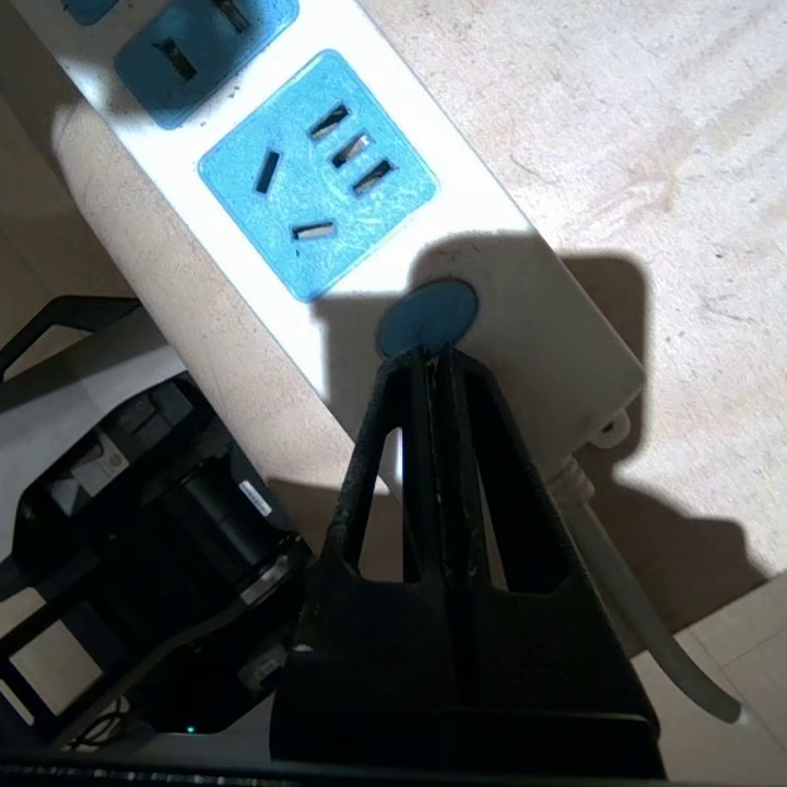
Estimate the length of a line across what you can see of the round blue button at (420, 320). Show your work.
Physical span ~ 2.2 cm
Edges: (374, 333), (478, 304)
Span in the image = sqrt((478 - 374)**2 + (333 - 304)**2) = 108 px
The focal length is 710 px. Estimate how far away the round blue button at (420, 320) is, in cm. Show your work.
Depth = focal length * physical span / span in the image = 710 * 2.2 / 108 = 14.5 cm
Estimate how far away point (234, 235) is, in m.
0.15
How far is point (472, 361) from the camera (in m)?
0.13
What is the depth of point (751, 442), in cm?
14.1
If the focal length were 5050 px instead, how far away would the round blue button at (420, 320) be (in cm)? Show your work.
Depth = focal length * physical span / span in the image = 5050 * 2.2 / 108 = 102.9 cm
